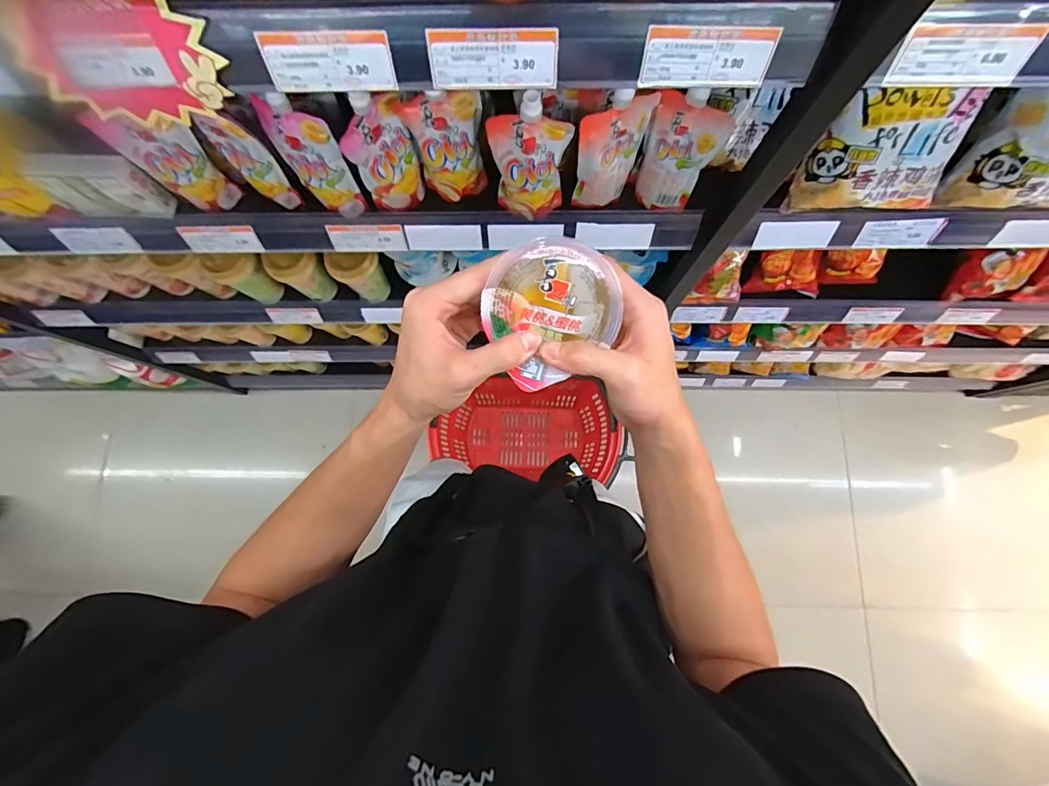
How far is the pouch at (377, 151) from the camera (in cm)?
49.7
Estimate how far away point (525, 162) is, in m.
0.470
